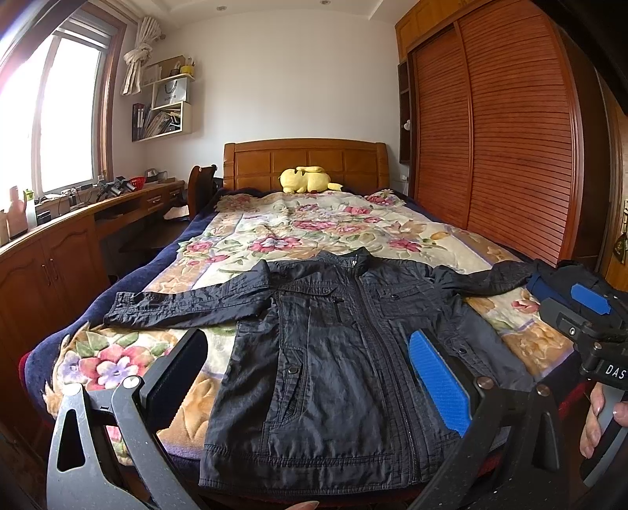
between pixel (143, 309) and pixel (186, 176) which is further from camera
Reply in plain English.
Answer: The more distant is pixel (186, 176).
what's the real distance pixel (186, 176) to pixel (285, 183)
Measure in centimetres. Reply in plain English.
Answer: Straight line: 101 cm.
Please estimate how far pixel (143, 309) lies from pixel (462, 401). Measure in centimetres. Reply in plain English.
Answer: ~62 cm
i need the depth for pixel (221, 461)
Measure in centimetres. Reply in plain English.
Answer: Roughly 17 cm from the viewpoint.
whats closer to the camera pixel (462, 401) or pixel (285, 183)
Reply in plain English.
Answer: Pixel (462, 401) is closer.
